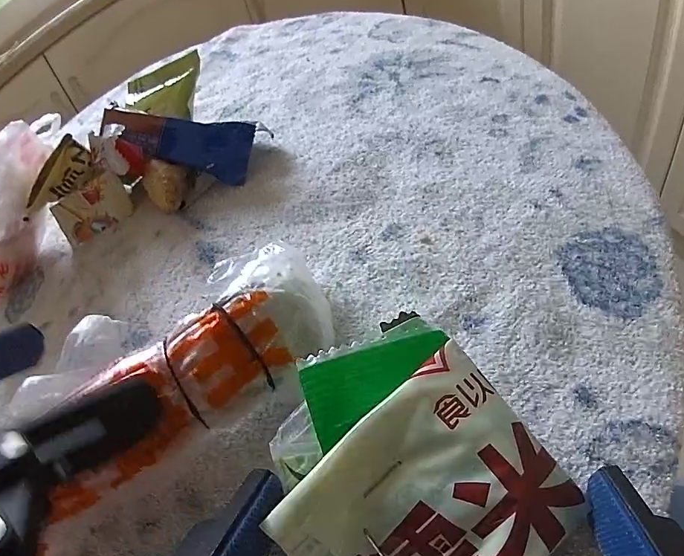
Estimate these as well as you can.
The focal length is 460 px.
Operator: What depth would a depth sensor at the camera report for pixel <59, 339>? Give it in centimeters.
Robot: 19.7
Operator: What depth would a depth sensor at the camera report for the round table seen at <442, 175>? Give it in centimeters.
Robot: 18.4
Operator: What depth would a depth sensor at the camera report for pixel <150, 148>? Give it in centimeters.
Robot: 21.5
